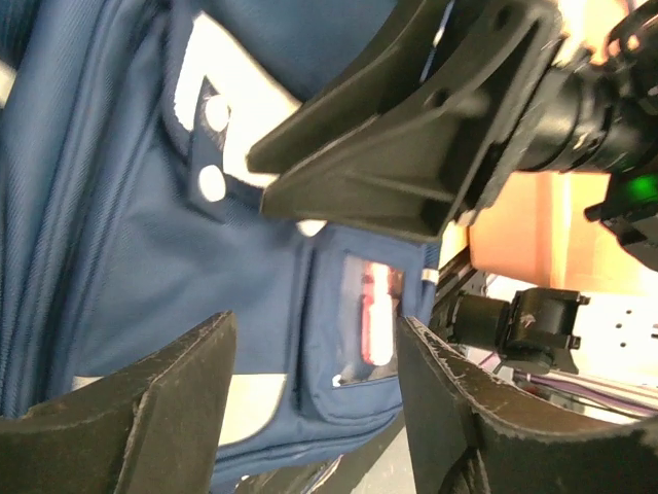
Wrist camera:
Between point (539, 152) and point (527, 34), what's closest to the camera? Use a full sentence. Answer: Of point (539, 152) and point (527, 34), the shallower in depth is point (527, 34).
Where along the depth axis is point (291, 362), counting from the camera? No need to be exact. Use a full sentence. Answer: The depth at point (291, 362) is 10 inches.
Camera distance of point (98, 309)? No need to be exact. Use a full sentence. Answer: The distance from the camera to point (98, 309) comes out to 6 inches.
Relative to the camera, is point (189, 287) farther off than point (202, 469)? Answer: yes
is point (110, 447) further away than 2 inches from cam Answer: yes
